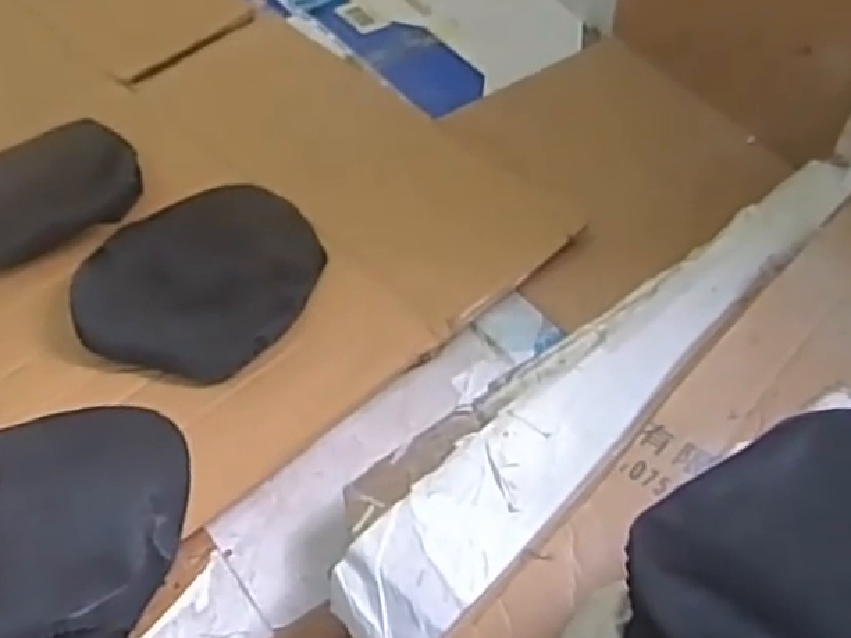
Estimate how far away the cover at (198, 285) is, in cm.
105.5
